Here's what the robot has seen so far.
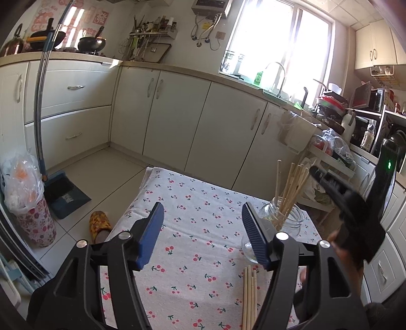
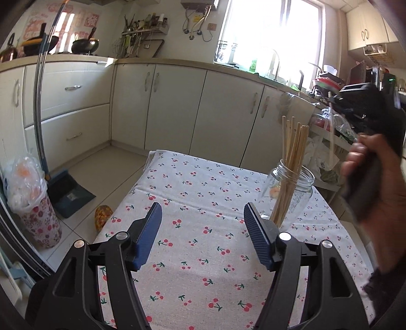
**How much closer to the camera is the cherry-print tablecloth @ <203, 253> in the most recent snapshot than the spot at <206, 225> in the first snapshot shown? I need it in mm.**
117 millimetres

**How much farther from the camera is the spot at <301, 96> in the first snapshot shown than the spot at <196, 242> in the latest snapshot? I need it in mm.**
995 millimetres

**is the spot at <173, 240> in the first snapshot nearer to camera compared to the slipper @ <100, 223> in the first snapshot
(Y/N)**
Y

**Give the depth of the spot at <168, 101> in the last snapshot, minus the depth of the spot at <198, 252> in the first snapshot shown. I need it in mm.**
758 millimetres

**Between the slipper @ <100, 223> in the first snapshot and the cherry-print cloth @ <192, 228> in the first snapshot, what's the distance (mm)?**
About 502 millimetres

